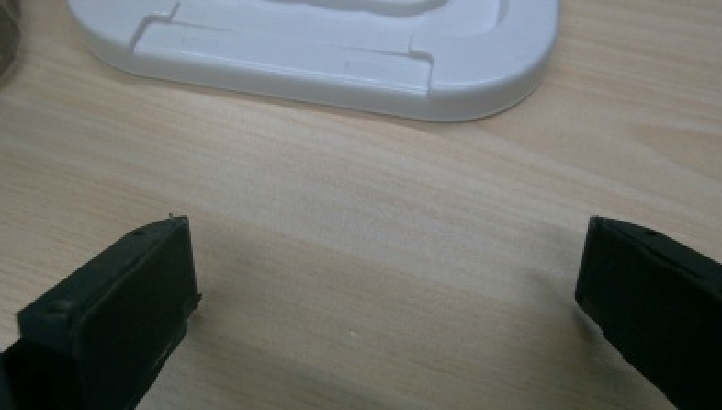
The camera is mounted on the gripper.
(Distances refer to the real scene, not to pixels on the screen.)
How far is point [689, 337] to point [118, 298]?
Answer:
8.7 cm
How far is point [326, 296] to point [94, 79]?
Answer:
10.7 cm
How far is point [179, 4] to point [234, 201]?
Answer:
7.5 cm
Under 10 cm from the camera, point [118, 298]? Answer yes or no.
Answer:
yes
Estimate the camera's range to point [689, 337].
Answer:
6.3 cm
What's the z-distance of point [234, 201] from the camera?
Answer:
11.1 cm
